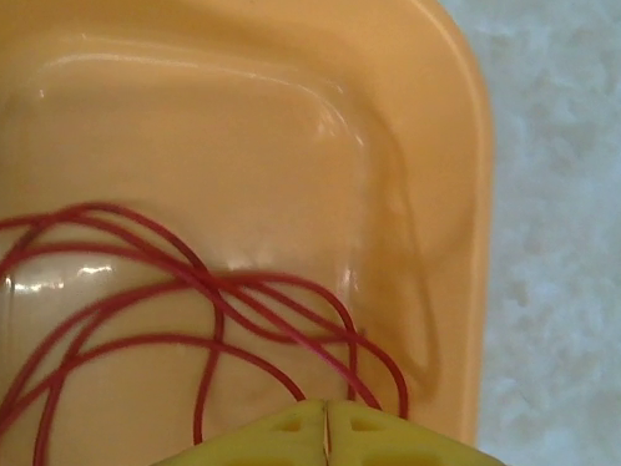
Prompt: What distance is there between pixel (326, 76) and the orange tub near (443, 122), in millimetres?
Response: 50 millimetres

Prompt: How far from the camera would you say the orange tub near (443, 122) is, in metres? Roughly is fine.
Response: 0.16 metres

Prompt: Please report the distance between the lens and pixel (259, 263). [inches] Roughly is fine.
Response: 7 inches

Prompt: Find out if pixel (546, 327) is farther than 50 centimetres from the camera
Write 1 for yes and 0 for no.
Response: 0

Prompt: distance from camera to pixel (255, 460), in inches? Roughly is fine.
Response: 3 inches

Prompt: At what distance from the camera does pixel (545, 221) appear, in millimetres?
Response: 233 millimetres

